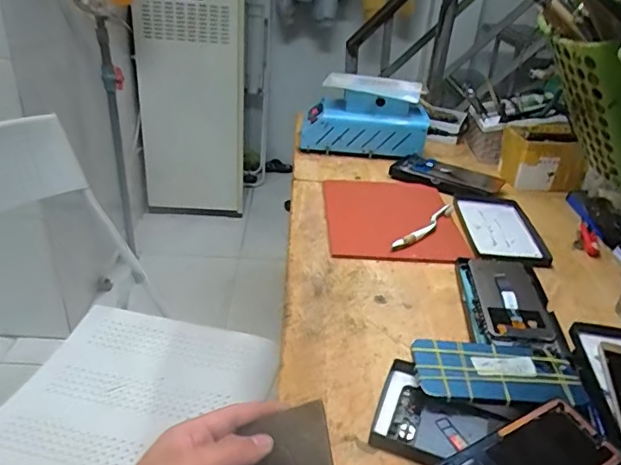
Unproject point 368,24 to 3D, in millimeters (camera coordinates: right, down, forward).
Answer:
(154, -550, 1397)

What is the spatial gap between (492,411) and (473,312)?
0.490 feet

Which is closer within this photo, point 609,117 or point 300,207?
point 609,117

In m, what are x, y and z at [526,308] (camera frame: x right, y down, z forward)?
(0.244, 0.086, 0.596)

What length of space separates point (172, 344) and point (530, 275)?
60.3cm

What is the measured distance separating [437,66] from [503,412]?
779 millimetres

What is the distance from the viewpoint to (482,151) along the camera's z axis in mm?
985

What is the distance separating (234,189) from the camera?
6.336ft

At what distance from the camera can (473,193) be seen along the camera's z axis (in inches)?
33.99

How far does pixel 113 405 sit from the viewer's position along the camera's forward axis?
2.731 feet

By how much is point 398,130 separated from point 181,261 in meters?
1.195

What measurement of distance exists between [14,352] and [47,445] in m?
0.724

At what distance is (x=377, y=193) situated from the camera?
88.3cm

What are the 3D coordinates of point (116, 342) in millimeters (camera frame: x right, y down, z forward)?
(-342, 193, 930)

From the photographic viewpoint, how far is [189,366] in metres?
0.885

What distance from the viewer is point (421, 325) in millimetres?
602

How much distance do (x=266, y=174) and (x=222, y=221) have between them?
36.3cm

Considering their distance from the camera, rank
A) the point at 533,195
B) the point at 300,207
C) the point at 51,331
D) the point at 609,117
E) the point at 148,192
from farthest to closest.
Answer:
the point at 148,192 > the point at 51,331 > the point at 533,195 > the point at 300,207 > the point at 609,117

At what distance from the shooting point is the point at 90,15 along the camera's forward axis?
1.075 metres

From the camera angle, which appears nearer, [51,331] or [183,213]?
[51,331]

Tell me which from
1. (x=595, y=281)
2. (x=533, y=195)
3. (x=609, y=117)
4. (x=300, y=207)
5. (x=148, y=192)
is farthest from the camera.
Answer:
(x=148, y=192)

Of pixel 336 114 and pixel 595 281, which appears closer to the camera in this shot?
pixel 595 281

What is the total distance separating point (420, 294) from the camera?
0.644 metres
